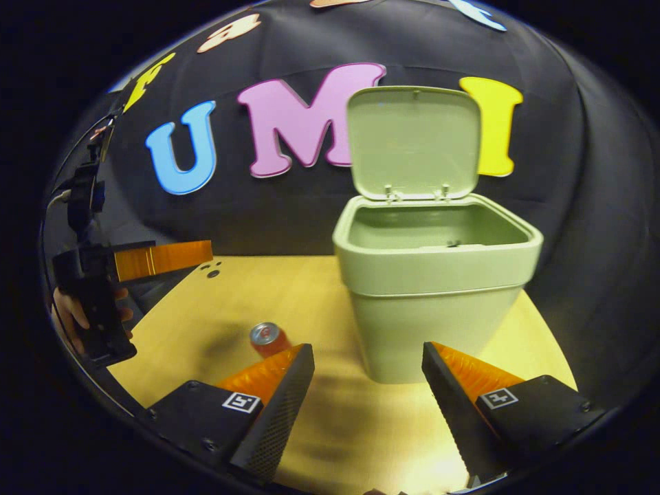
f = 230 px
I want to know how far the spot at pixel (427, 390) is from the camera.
That's 26.4 cm.
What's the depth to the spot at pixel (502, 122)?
I'd estimate 30.8 cm.
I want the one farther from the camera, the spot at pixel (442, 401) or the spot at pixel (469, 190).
The more distant is the spot at pixel (469, 190).
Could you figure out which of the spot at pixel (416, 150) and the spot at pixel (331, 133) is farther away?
The spot at pixel (331, 133), it's more distant.
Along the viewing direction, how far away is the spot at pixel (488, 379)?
The camera is 6.7 cm from the spot at pixel (488, 379).
